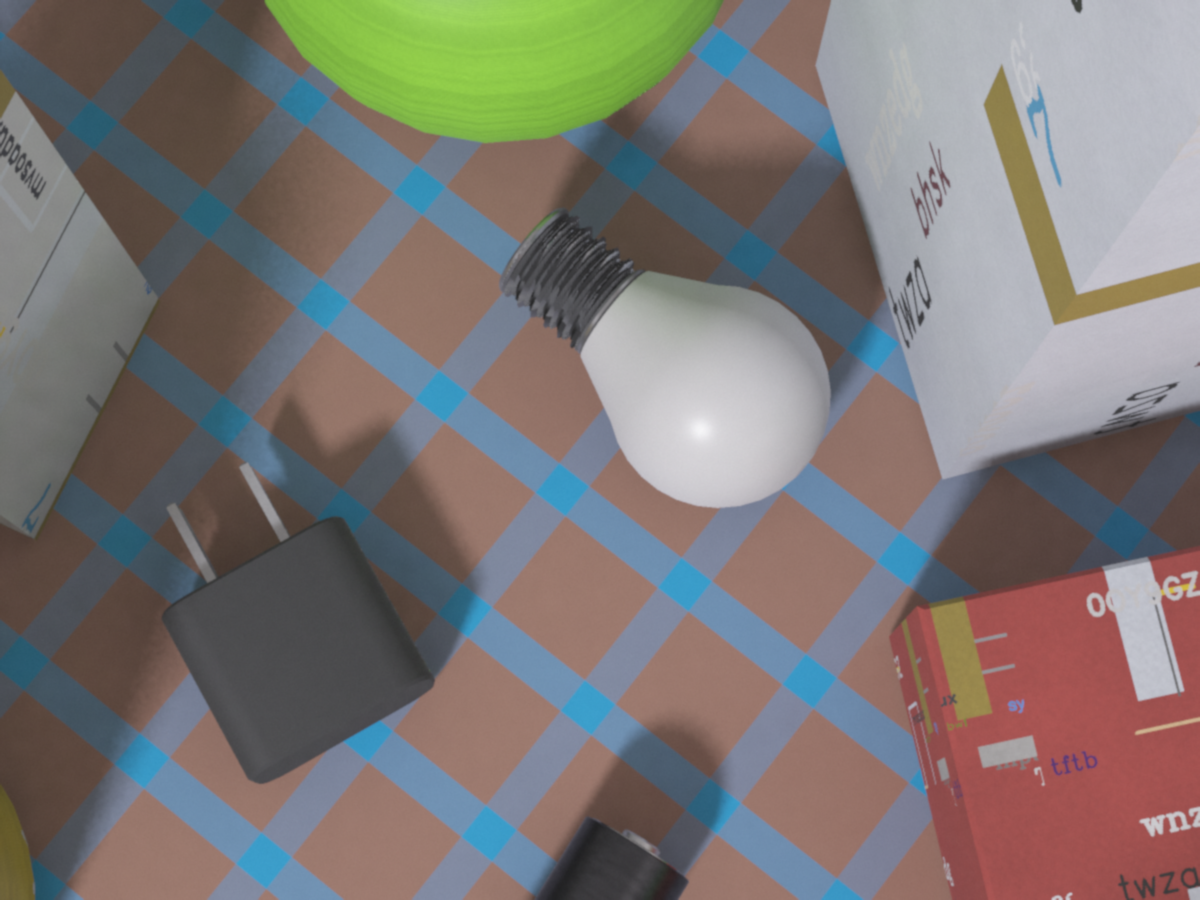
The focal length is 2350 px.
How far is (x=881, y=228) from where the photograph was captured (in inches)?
14.53

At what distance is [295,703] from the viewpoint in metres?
0.349

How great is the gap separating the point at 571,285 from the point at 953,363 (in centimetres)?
5.9

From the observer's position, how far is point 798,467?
1.161 feet

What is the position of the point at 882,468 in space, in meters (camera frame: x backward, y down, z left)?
(-0.375, 0.003, -0.045)

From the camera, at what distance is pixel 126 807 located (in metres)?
0.364

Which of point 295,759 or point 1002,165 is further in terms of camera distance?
point 295,759

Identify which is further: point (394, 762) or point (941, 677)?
point (394, 762)

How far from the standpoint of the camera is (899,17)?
31.9 centimetres

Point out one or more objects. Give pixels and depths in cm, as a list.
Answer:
- bulb (680,366): 34.4 cm

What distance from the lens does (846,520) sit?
1.223 feet

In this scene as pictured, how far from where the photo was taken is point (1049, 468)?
0.375 metres

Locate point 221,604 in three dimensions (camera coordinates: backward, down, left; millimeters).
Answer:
(-352, 23, 57)

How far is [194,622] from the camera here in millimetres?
351

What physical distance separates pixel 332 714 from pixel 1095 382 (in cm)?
12.1

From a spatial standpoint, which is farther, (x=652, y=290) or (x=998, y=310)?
(x=652, y=290)

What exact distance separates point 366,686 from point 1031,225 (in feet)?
0.417

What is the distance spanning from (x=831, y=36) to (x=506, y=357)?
0.072m
